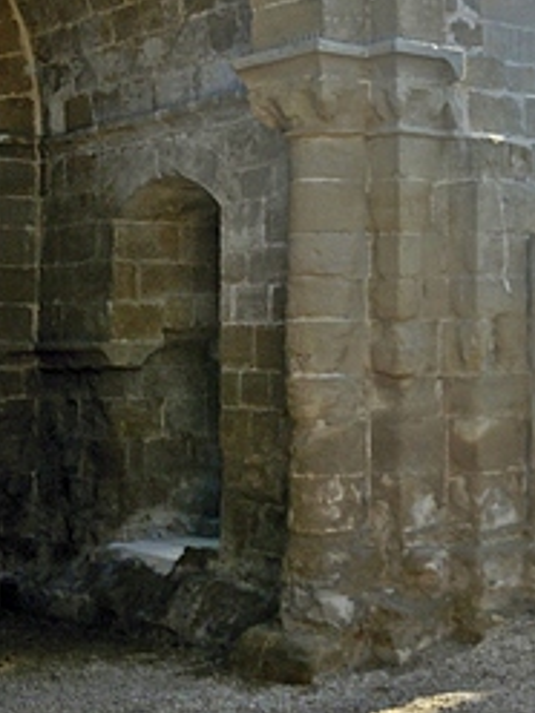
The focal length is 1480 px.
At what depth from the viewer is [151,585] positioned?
7.67 m

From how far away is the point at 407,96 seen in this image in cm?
651

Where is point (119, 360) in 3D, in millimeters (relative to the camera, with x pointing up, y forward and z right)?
(-17, 8186, -807)

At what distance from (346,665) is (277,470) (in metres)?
0.98

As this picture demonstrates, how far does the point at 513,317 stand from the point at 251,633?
1.83 meters

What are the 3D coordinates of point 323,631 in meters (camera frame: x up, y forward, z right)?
(-1.16, 6.42, 0.24)

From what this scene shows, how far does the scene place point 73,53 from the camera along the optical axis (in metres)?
8.41

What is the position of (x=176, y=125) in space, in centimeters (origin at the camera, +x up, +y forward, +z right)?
(120, 763, -47)

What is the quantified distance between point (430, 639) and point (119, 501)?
233 centimetres

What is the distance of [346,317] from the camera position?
6536 millimetres

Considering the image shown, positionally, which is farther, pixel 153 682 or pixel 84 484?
pixel 84 484

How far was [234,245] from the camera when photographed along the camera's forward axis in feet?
23.6

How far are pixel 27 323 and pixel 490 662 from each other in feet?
12.3

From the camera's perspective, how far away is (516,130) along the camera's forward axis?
22.8ft

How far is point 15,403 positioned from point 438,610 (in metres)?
3.22

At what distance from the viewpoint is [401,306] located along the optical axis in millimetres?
6524

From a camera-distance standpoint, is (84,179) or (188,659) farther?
(84,179)

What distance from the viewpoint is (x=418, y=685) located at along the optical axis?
19.9ft

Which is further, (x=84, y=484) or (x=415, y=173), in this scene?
(x=84, y=484)

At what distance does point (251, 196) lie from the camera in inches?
280

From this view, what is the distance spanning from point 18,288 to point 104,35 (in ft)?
5.30
